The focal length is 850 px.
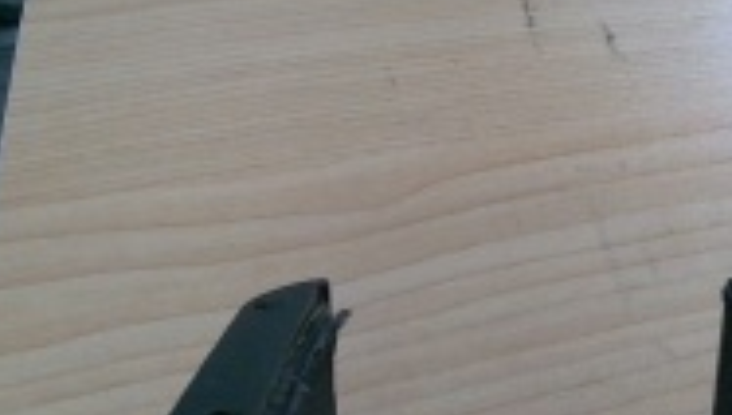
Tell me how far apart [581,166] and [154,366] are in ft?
0.364

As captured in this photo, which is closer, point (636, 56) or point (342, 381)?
point (342, 381)

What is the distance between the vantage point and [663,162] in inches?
8.16

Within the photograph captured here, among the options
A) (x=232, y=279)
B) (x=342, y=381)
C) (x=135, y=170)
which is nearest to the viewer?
(x=342, y=381)

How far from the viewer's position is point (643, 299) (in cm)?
18.1

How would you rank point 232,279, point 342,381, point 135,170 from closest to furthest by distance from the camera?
point 342,381 → point 232,279 → point 135,170

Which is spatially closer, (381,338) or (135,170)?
(381,338)

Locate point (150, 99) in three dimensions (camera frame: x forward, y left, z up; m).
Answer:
(0.238, 0.057, 0.028)

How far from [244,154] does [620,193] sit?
95mm

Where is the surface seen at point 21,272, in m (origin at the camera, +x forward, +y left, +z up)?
(0.203, 0.080, -0.016)

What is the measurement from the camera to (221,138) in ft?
0.742

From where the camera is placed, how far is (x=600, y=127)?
217 millimetres

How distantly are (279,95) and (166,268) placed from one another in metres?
0.061

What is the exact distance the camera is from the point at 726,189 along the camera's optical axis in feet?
0.655

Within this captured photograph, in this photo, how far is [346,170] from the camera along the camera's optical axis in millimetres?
215

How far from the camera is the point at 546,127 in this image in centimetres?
21.9

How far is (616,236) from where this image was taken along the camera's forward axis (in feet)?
0.634

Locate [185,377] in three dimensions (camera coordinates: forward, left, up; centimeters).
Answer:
(18.0, 3.8, -3.6)

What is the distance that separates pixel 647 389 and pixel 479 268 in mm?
46

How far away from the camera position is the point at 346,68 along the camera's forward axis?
241 millimetres

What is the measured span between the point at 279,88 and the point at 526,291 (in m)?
0.093

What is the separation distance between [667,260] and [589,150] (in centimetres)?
3.8

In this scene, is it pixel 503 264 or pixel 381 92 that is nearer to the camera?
pixel 503 264
